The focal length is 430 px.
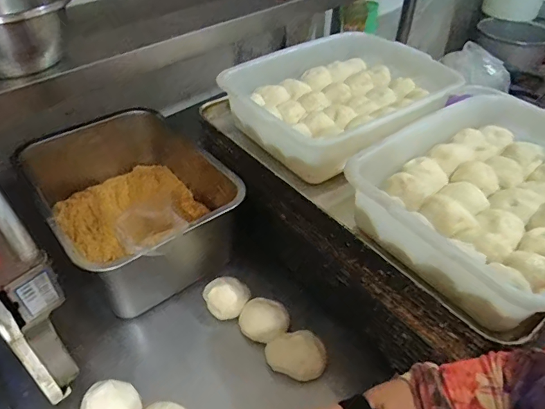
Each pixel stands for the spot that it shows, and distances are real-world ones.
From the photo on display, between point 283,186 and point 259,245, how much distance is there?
0.442ft

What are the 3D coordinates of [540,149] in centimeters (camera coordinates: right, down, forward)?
(39.0, -8.0, 63.0)

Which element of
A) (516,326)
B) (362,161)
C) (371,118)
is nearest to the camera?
(516,326)

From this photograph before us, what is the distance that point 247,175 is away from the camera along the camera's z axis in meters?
0.672

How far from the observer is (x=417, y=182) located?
566mm

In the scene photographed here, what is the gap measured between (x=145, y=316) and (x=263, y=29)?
0.845 m

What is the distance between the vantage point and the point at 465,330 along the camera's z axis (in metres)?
0.452

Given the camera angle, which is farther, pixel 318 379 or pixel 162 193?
pixel 162 193

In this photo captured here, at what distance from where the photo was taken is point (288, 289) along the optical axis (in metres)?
0.693

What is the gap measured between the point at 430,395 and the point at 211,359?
1.178 feet

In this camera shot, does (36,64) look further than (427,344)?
Yes

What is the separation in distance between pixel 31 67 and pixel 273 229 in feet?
1.375

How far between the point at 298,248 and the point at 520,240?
0.285 m

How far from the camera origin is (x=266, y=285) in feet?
2.369

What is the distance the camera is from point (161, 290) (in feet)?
2.112

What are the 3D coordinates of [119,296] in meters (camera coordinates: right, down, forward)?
(-0.222, 0.134, 0.627)

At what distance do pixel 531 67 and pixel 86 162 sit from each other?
257.1 centimetres

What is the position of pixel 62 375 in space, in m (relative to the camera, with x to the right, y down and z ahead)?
(-0.258, 0.209, 0.531)

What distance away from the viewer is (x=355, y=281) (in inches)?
22.23

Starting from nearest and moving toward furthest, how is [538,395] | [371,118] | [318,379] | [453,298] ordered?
[538,395]
[453,298]
[318,379]
[371,118]

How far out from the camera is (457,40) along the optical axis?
7.192ft

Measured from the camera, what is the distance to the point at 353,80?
788 millimetres
